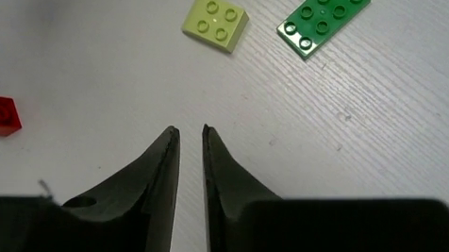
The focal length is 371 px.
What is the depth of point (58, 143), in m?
0.327
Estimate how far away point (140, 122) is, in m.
0.307
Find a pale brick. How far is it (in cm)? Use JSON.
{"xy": [215, 21], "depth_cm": 27.9}
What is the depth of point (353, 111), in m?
0.262
